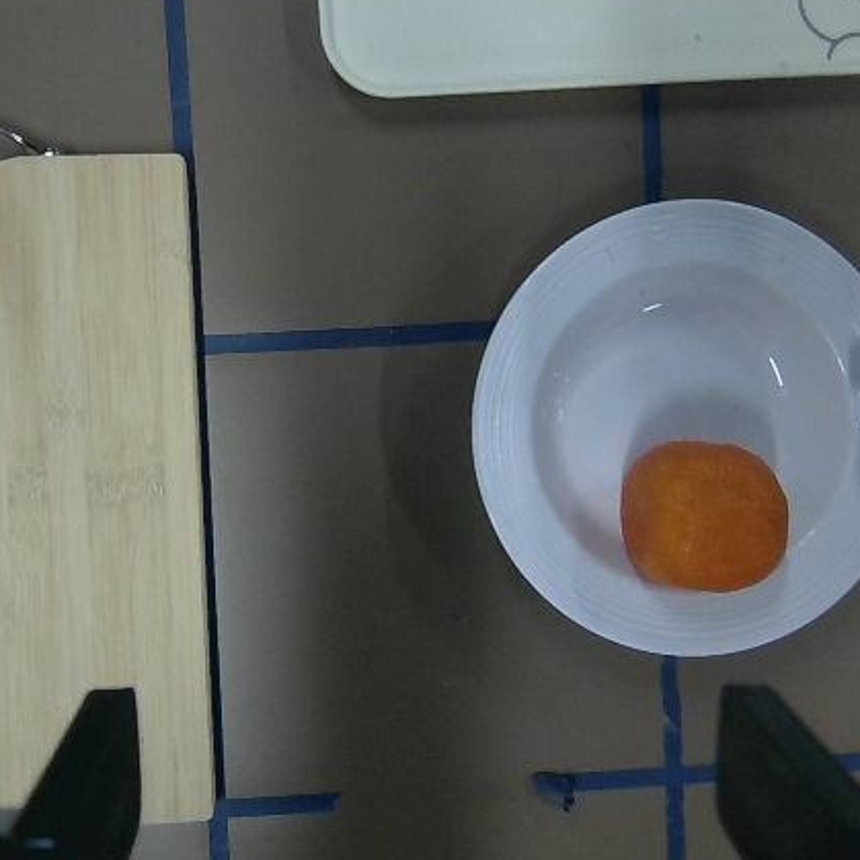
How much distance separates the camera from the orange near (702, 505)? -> around 42.9cm
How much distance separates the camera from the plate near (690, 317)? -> around 48.5cm
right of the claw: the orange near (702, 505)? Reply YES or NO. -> YES
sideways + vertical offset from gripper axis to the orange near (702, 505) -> 14.6cm right, 3.4cm down
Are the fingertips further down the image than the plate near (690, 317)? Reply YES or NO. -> YES
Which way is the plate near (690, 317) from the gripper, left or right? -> right
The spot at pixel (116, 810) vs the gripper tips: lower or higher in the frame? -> lower
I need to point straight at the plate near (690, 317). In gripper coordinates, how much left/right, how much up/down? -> 16.0cm right, 4.8cm up
